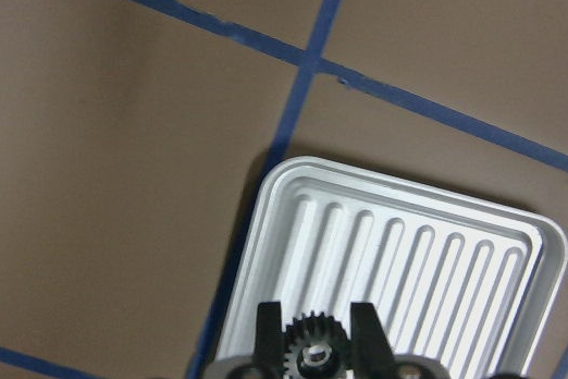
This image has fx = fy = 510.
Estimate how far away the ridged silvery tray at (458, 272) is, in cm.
33.4
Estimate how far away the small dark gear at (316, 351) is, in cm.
14.3
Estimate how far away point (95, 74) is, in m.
0.286
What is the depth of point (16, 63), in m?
0.282
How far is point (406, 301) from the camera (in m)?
0.326
